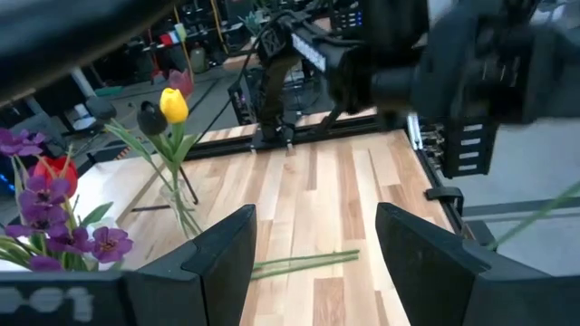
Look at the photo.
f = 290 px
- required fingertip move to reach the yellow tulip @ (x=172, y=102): 167 mm to the left; 3 mm up; 289 mm forward
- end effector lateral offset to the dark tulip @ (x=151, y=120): 184 mm to the left
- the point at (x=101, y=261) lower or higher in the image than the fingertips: lower
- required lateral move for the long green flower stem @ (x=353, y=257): right
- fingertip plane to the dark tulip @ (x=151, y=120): 260 mm
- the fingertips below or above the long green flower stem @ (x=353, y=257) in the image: above
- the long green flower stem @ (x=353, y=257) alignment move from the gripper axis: 90 mm to the right; 250 mm down
